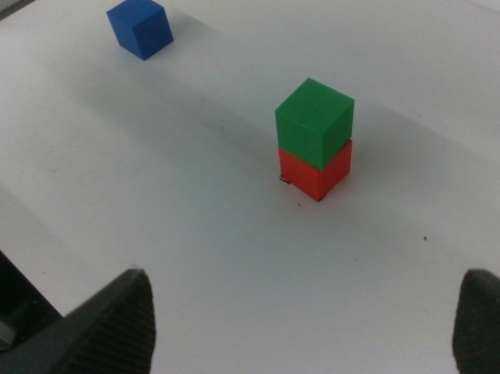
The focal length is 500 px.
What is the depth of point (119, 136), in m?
0.552
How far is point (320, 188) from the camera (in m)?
0.468
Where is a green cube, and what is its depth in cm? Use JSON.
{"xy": [315, 113], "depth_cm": 41.6}
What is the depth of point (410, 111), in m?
0.544
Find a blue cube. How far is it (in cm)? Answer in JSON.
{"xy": [138, 15], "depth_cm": 59.2}
